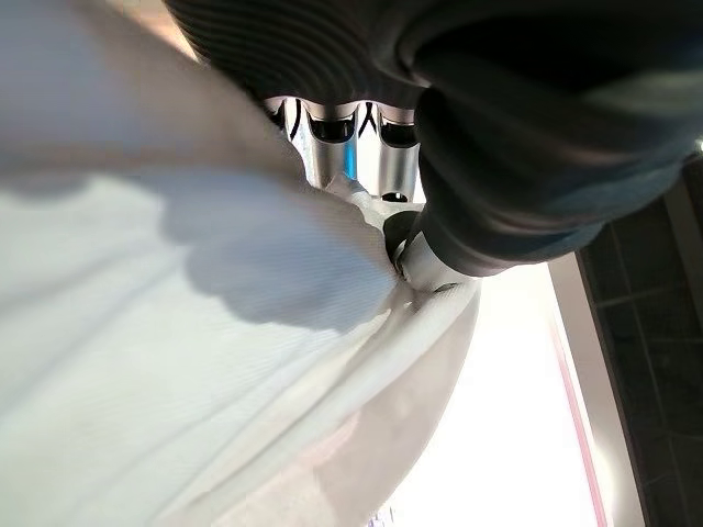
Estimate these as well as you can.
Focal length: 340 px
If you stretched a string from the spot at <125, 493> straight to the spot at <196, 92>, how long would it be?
Roughly 3.6 in.

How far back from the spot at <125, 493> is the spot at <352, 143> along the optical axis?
Roughly 1.4 in.

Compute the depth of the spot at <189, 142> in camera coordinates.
Roughly 2.9 in.

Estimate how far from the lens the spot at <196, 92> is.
Roughly 2.9 in.

